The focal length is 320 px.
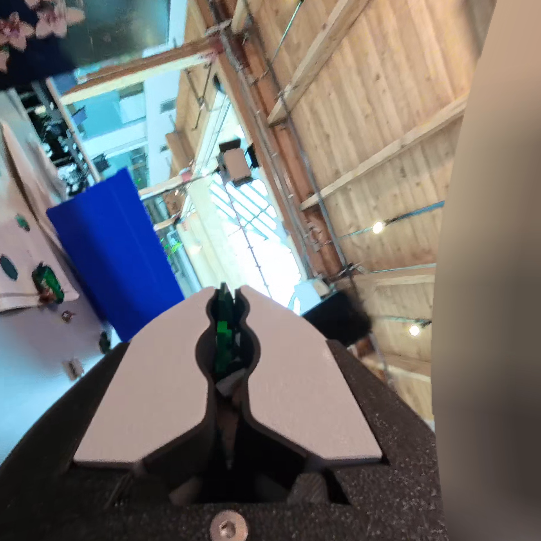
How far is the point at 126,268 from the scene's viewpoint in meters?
0.38

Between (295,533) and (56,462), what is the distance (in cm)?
4.8

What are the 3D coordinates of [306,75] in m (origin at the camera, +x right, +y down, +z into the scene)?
(0.329, -2.072, 3.883)

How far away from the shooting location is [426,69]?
2.95 meters

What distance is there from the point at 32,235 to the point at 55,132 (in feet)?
11.36

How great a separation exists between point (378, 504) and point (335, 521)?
1.1cm

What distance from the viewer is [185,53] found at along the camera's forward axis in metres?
4.42

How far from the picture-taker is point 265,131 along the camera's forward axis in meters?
4.51

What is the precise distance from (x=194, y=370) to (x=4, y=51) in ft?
1.01

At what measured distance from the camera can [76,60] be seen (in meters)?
0.28

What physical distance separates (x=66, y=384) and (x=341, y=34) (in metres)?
4.05

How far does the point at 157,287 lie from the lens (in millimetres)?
395

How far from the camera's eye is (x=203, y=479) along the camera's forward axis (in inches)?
5.96

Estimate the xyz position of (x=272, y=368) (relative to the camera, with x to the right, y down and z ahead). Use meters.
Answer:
(0.000, 0.027, 0.083)

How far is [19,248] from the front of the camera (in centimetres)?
21.7

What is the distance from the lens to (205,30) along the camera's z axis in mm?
4519

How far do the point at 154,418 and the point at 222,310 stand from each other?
0.06 m

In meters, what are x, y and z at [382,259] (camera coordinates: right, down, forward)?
(1.296, -0.074, 4.114)
